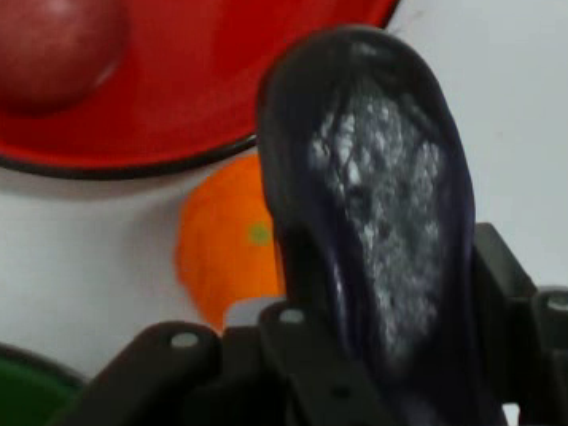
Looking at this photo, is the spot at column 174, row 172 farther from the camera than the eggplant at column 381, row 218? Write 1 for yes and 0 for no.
1

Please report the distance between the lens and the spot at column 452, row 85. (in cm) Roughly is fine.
Close to 39 centimeters.

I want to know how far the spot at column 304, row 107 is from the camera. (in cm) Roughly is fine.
Looks like 18 centimeters.

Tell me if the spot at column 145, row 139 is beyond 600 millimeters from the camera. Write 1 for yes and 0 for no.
0

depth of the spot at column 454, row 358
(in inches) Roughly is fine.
About 7 inches from the camera.

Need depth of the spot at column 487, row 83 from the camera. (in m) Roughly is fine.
Estimated at 0.39 meters.

